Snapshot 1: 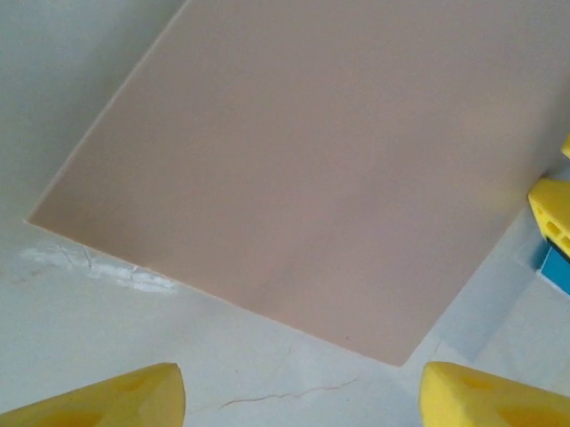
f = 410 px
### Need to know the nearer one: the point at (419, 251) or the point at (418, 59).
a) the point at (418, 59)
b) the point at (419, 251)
a) the point at (418, 59)

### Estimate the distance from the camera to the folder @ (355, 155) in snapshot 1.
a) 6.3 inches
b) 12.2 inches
a) 6.3 inches

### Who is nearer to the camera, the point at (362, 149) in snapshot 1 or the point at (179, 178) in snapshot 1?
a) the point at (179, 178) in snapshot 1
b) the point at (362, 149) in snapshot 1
a) the point at (179, 178) in snapshot 1

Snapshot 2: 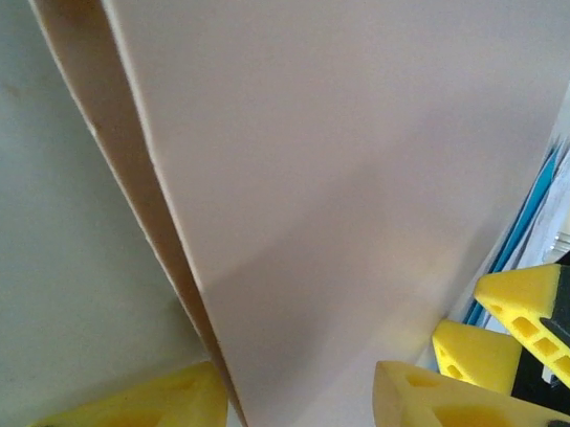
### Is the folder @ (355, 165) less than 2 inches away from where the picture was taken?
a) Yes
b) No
b) No

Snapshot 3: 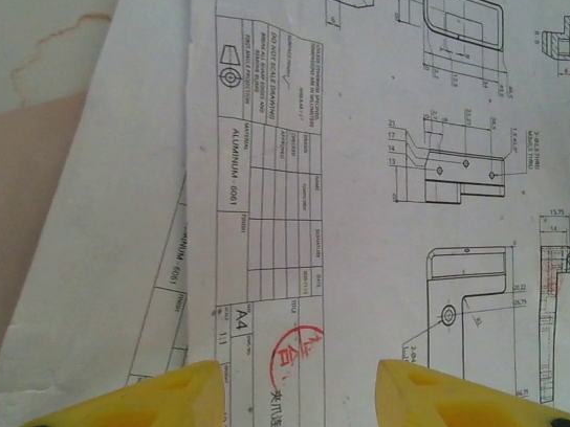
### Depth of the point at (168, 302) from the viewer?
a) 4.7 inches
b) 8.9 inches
a) 4.7 inches

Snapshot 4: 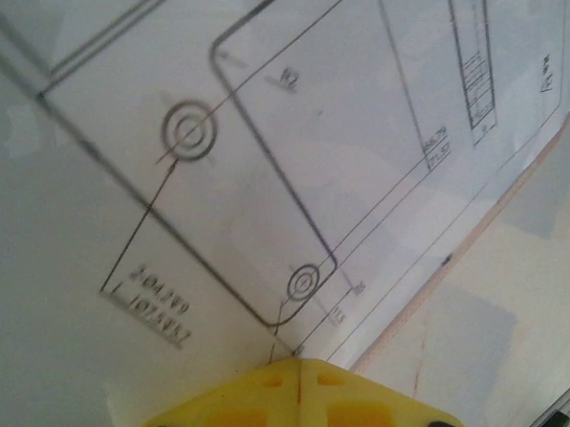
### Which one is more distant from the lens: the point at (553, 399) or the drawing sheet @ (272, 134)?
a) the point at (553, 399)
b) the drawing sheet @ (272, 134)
a) the point at (553, 399)

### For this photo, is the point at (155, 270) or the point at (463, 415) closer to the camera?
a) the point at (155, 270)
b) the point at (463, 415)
a) the point at (155, 270)

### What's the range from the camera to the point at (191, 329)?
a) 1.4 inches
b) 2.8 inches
b) 2.8 inches

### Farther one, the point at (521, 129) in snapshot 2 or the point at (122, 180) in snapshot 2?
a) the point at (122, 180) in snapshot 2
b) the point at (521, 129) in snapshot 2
b) the point at (521, 129) in snapshot 2

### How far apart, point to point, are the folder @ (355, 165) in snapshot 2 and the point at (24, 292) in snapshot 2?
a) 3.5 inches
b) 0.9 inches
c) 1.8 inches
a) 3.5 inches

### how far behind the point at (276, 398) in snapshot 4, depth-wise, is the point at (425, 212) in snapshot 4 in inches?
1.1 inches

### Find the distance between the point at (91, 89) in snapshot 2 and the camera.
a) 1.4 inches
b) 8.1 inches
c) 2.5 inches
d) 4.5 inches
c) 2.5 inches

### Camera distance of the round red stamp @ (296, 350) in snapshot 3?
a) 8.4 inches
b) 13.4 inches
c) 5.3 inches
c) 5.3 inches

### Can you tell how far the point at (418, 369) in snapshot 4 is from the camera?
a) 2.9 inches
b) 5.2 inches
b) 5.2 inches

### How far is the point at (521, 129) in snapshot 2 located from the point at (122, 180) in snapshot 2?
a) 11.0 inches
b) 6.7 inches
a) 11.0 inches

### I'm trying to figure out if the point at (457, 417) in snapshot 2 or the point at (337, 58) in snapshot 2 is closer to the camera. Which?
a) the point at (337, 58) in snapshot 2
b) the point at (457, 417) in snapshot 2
b) the point at (457, 417) in snapshot 2

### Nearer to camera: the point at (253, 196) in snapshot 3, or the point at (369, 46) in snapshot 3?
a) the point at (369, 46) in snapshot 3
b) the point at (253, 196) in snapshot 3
b) the point at (253, 196) in snapshot 3

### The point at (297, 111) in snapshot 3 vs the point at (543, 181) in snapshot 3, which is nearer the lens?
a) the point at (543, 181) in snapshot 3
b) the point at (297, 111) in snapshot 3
b) the point at (297, 111) in snapshot 3

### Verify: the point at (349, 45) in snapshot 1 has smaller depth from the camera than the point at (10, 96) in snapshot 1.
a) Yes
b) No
b) No

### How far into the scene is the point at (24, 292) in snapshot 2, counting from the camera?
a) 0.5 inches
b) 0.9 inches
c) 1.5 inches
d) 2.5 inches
d) 2.5 inches

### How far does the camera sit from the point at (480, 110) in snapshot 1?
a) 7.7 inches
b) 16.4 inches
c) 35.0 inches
a) 7.7 inches

